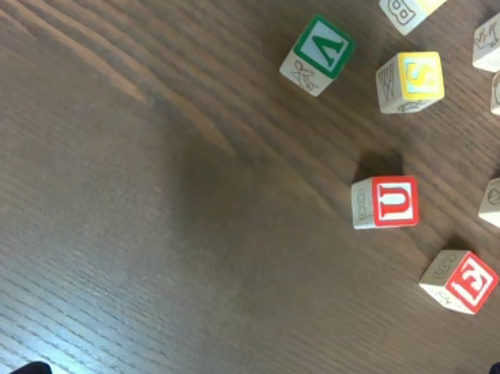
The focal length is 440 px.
How wide do my fingers need to spread to hold the block near column 320, row 53 (centimetres)? Leave out the unit.
3.1
